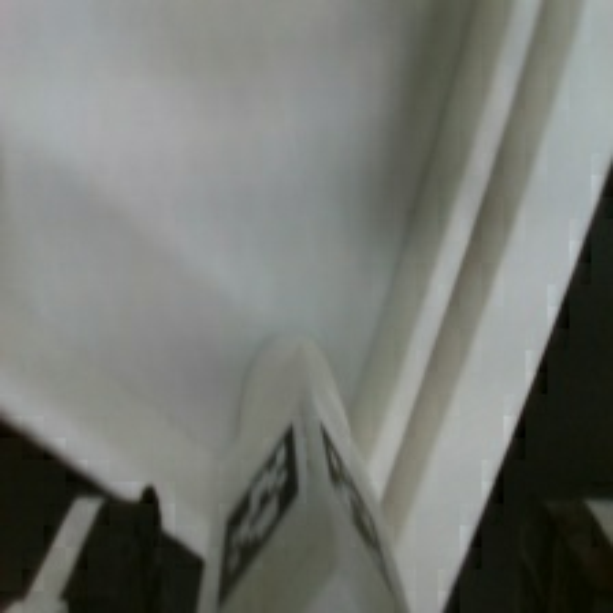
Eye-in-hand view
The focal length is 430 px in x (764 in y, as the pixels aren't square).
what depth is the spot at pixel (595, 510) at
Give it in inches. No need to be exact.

About 3 inches

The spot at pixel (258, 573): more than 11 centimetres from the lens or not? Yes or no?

No

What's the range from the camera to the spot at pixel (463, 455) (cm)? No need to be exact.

About 13 centimetres

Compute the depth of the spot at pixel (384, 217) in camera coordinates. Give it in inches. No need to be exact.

About 6 inches

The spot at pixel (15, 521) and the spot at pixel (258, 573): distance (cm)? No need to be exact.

About 12 centimetres

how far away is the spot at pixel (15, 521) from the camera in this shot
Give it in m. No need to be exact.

About 0.15 metres

